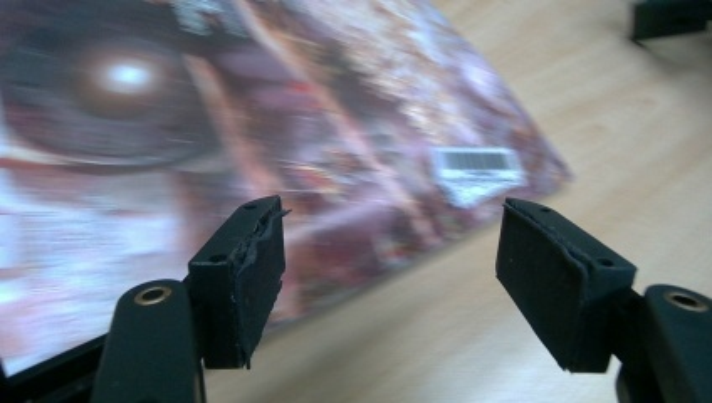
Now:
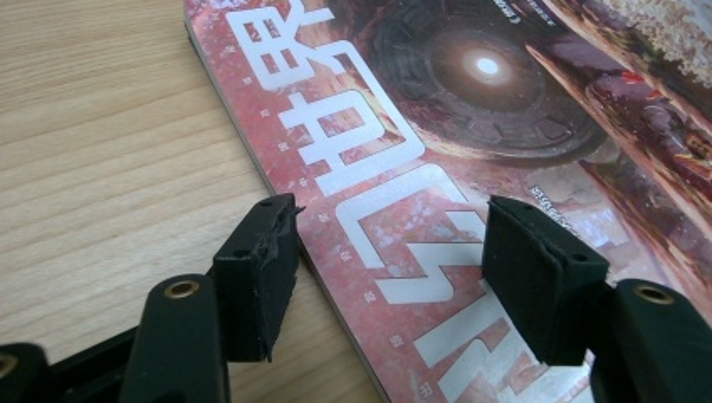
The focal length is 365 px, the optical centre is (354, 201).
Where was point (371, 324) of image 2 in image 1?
hidden
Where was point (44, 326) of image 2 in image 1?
out of view
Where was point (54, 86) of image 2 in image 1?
out of view
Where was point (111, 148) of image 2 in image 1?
out of view
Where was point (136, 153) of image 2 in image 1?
out of view
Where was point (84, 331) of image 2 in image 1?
out of view
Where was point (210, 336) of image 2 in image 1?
on the gripper
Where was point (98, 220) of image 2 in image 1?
out of view
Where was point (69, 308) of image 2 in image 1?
out of view
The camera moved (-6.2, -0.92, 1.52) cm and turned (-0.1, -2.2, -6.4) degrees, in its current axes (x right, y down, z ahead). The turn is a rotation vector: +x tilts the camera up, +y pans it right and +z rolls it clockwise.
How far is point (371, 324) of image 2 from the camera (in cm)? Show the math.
In image 1: hidden, so can't triangulate
Estimated depth ≈ 8.9 cm
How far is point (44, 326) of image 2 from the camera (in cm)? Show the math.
In image 1: out of view, so can't triangulate
Estimated depth ≈ 9.4 cm
